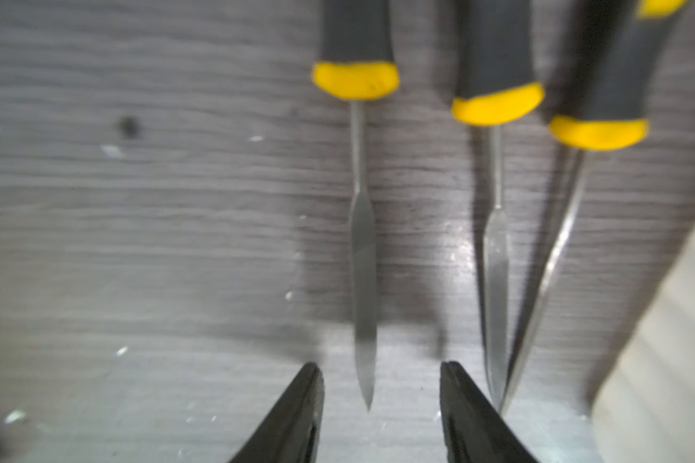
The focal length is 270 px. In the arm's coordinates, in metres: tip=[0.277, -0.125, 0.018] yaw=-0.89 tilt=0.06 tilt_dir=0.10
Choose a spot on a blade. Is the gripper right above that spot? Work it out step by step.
Blade: pixel (362, 216)
Going straight down, the gripper lands at: (376, 363)
Error right in the image: about -0.004 m
Error up in the image: about 0.057 m
Image right, in the arm's axes = (cos(yaw), sin(yaw)) = (cos(-0.89), sin(-0.89)) = (0.629, -0.777)
Image up, in the arm's axes = (-sin(yaw), cos(yaw)) = (0.777, 0.629)
Move = error right * image right + error up * image up = -0.004 * (0.629, -0.777) + 0.057 * (0.777, 0.629) = (0.042, 0.039) m
New position = tip + move = (0.277, -0.125) + (0.042, 0.039) = (0.319, -0.086) m
Length of the move = sqrt(0.042^2 + 0.039^2) = 0.057 m
Lined up (within 0.02 m)? 0.057 >= 0.02, so no
